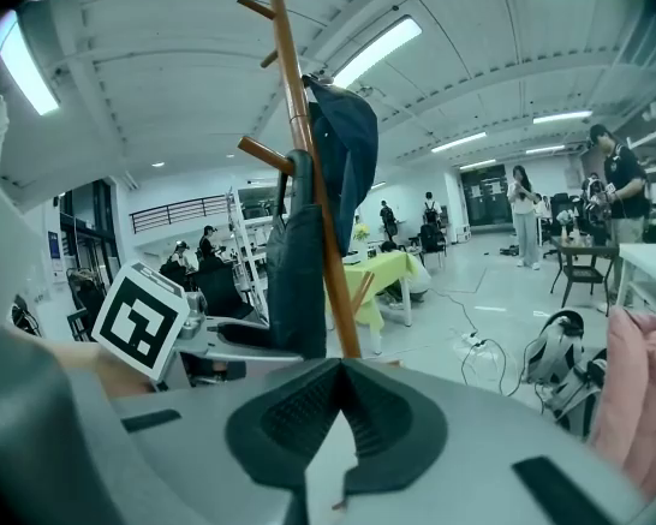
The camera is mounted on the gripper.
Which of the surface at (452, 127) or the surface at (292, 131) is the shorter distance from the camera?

the surface at (292, 131)

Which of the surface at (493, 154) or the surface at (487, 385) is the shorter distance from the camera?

the surface at (487, 385)

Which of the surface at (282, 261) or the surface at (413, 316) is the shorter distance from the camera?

the surface at (282, 261)

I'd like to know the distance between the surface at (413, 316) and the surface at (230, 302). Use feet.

7.5 ft

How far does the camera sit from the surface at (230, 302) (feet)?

7.4 ft

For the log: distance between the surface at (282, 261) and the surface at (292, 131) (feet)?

0.6 ft

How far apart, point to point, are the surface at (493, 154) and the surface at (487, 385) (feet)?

18.8 ft

